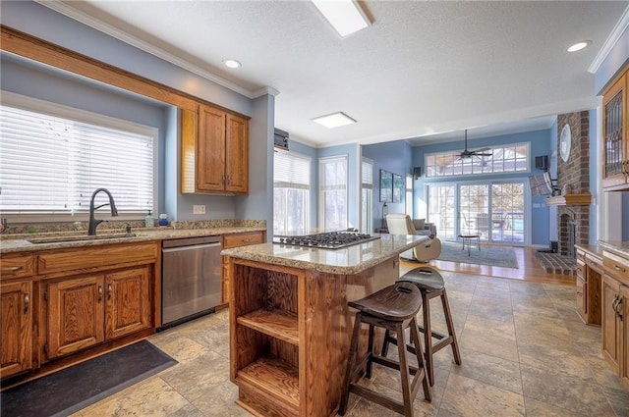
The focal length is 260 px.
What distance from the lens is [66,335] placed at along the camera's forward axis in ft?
6.23

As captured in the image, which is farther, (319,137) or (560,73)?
(319,137)

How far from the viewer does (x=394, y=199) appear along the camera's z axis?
788cm

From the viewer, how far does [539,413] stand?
1484 mm

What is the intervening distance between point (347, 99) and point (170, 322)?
3328 mm

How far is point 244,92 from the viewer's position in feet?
10.9

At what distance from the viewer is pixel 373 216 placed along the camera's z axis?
6.87m

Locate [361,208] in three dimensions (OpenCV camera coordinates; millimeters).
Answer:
(1004, 0, 5695)

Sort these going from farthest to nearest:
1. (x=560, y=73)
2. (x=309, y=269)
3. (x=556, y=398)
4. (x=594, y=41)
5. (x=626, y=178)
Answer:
(x=560, y=73) > (x=594, y=41) > (x=626, y=178) > (x=556, y=398) > (x=309, y=269)

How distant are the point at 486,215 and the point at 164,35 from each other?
8.98 m

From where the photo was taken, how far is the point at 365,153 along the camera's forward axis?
259 inches

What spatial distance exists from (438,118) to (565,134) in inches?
130

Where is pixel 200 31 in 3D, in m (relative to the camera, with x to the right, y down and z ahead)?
(-0.97, -1.49, 2.24)

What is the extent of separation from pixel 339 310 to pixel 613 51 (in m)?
3.28

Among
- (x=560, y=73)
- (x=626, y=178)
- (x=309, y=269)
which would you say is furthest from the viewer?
(x=560, y=73)

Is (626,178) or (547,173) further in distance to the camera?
(547,173)

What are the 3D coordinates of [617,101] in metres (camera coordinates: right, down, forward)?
(2.47, -0.87, 2.15)

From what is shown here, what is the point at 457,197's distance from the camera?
8570mm

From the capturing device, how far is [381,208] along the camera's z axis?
727 centimetres

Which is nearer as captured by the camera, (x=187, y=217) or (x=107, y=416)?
(x=107, y=416)

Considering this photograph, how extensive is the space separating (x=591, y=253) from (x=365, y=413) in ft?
7.89

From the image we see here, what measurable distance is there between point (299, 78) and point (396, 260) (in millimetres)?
2264

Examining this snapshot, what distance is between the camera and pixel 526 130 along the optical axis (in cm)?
748
